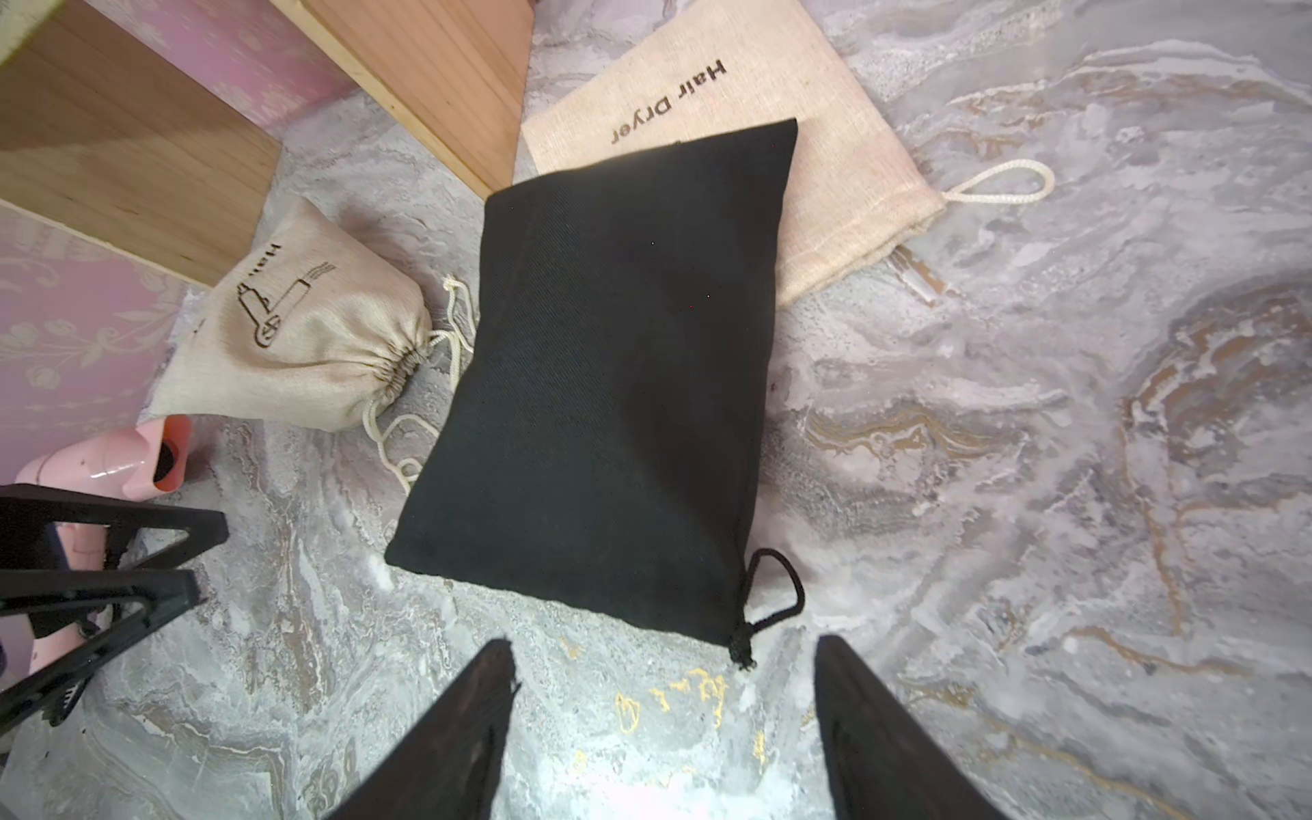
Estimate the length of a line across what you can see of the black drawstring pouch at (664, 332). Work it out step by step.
Physical span ≈ 24.4 cm
Edges: (586, 608), (721, 134)
Span in the image = √((721 − 586)² + (608 − 134)²) = 493 px
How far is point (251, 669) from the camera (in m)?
0.34
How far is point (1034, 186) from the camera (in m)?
0.22
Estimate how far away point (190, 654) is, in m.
0.37
